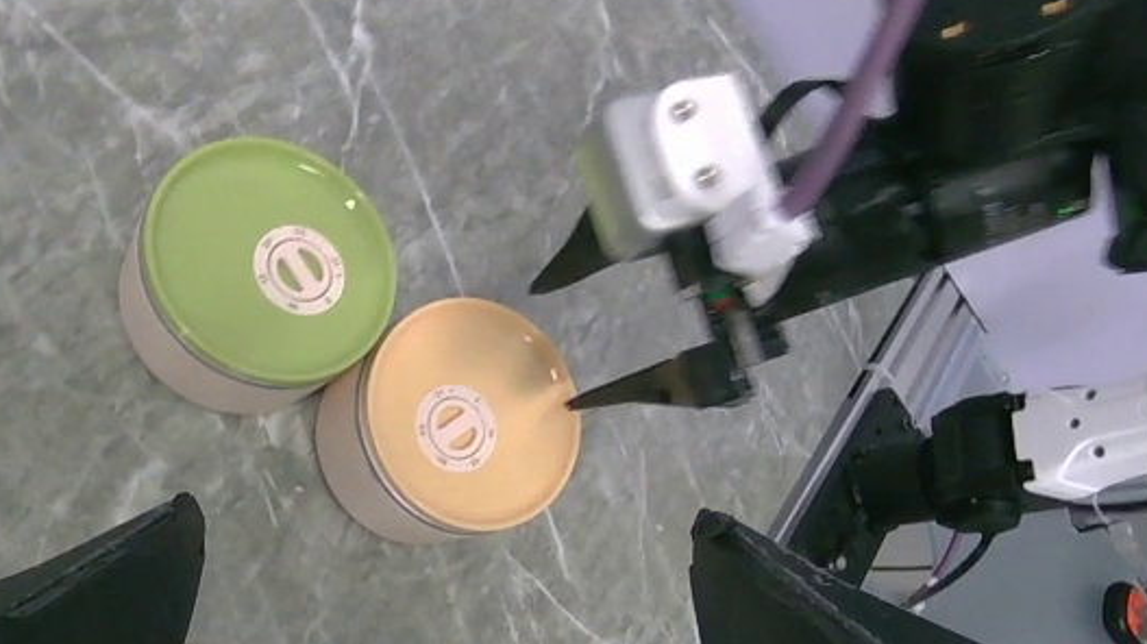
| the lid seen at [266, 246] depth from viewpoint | 38.2 centimetres |
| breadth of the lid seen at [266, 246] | 11.3 centimetres |
